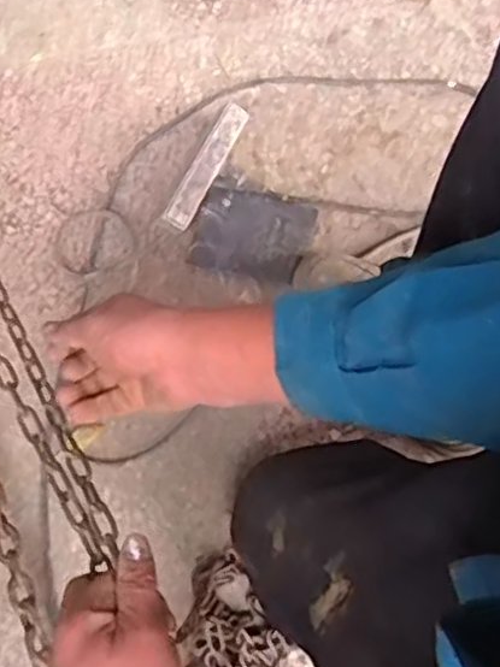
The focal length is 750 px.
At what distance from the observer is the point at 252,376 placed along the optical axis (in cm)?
50.8

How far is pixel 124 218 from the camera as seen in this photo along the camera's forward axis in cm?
88.6

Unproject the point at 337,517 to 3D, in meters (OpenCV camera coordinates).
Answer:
(0.072, 0.146, 0.643)

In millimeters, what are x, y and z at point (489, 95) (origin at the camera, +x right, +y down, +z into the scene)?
(155, -155, 465)

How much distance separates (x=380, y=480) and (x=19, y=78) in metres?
0.671

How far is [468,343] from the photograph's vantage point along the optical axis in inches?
15.39

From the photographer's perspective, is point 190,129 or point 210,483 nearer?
point 210,483

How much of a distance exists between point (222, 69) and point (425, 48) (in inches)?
10.63

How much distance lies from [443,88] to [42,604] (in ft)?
2.452

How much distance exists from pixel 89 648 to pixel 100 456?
380mm

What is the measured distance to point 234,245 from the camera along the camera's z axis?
88.1 cm

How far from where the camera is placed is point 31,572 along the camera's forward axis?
760 mm

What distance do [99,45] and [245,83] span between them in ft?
0.661

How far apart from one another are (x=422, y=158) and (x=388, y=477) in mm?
451

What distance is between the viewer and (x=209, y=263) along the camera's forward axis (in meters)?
0.861

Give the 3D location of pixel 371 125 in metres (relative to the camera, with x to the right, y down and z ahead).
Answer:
(0.154, -0.267, 0.924)

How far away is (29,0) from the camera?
0.953 m

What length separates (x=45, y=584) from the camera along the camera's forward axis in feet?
2.613

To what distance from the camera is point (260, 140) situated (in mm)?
912
